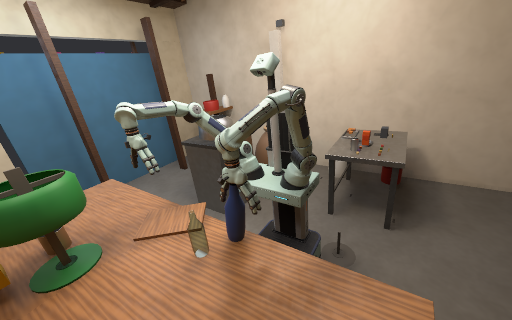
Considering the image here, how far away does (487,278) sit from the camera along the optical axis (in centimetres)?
154.0

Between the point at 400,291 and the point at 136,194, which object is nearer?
the point at 400,291

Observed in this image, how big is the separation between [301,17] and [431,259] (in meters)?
3.075

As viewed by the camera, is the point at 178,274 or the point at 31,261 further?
the point at 31,261

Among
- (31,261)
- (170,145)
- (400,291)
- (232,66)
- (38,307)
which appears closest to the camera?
(400,291)

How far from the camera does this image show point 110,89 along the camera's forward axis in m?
3.361

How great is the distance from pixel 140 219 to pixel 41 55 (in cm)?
298.9

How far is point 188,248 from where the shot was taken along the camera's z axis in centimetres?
99.1

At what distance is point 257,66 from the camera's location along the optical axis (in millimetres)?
1179

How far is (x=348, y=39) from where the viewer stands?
2.693m

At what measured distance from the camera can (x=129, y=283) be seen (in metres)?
0.850

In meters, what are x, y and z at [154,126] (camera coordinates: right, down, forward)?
(-1.915, -0.632, 4.035)

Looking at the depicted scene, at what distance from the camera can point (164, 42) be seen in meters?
3.987

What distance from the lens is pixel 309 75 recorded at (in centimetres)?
311.9

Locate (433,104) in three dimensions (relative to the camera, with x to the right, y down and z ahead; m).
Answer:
(2.054, -0.642, 2.475)

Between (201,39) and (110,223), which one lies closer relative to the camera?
(110,223)

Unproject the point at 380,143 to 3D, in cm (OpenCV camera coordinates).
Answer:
(129.7, -17.2, 222.9)

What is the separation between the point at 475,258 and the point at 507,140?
1.454 meters

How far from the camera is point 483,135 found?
2341 mm

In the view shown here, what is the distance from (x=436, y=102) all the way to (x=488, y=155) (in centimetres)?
80.2

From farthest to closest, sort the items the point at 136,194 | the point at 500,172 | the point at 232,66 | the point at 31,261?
the point at 232,66, the point at 500,172, the point at 136,194, the point at 31,261

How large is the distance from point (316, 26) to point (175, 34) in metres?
2.784

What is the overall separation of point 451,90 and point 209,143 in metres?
2.711
